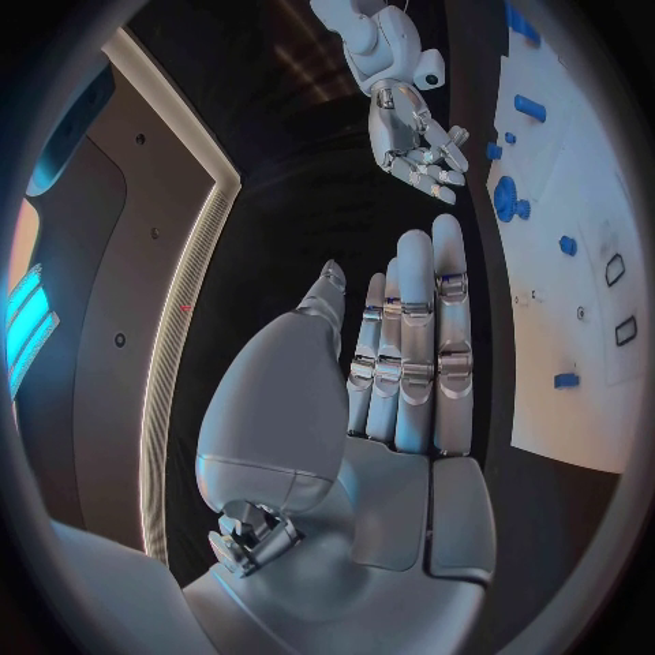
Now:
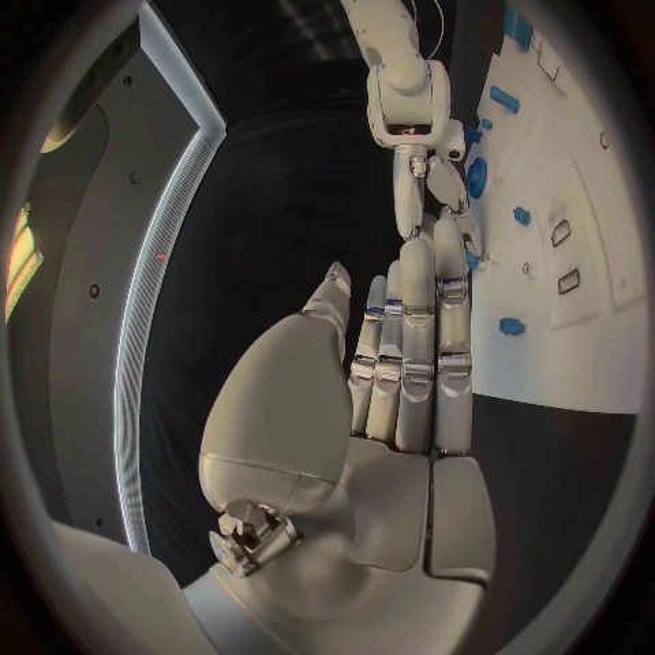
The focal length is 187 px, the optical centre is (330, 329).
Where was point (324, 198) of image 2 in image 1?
[342, 240]
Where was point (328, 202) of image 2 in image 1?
[347, 243]
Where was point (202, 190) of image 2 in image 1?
[222, 241]
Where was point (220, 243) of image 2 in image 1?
[242, 294]
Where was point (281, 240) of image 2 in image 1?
[303, 288]
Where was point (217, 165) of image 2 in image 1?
[235, 216]
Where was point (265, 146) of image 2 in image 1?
[279, 193]
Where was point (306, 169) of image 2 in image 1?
[321, 212]
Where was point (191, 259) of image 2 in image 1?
[215, 310]
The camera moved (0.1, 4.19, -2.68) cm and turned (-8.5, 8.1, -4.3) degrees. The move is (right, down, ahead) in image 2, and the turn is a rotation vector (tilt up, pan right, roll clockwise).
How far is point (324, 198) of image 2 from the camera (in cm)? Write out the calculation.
In image 1: (342, 240)
Lens distortion: too large to triangulate
Depth by eye ≈ 76.4 cm
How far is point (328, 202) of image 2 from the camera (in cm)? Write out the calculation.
In image 1: (347, 243)
Lens distortion: too large to triangulate
Depth by eye ≈ 75.9 cm
